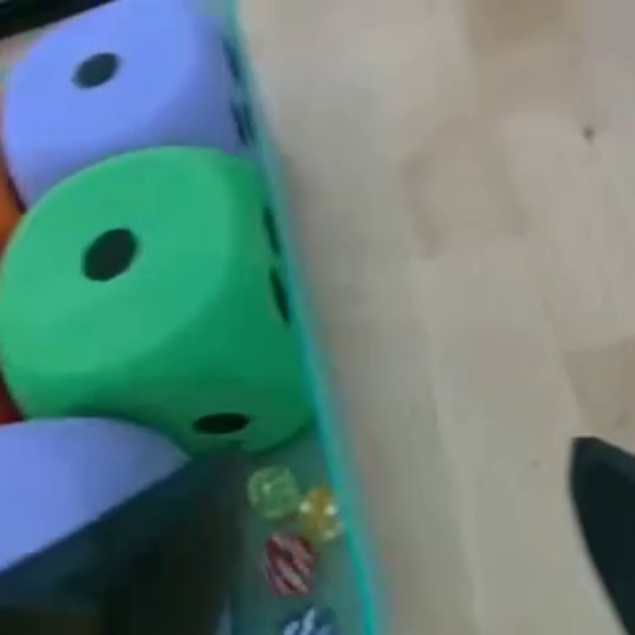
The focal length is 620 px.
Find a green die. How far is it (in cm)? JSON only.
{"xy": [142, 329], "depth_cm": 14.4}
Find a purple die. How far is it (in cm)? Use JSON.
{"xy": [121, 83], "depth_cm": 18.1}
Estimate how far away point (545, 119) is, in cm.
24.6
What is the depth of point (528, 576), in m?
0.179
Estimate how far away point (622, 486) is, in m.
0.088
